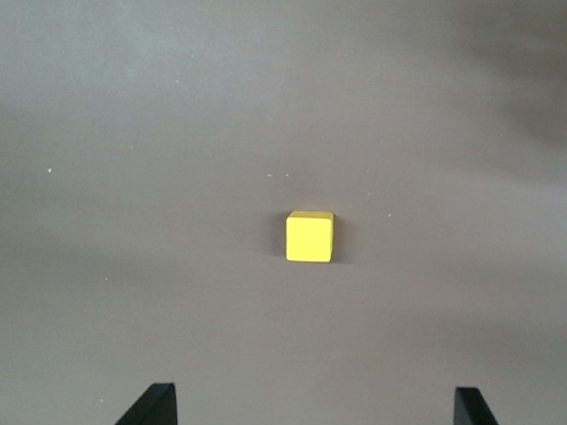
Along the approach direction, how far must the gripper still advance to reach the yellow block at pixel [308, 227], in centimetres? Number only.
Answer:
36.3
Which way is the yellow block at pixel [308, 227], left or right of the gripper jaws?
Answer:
left
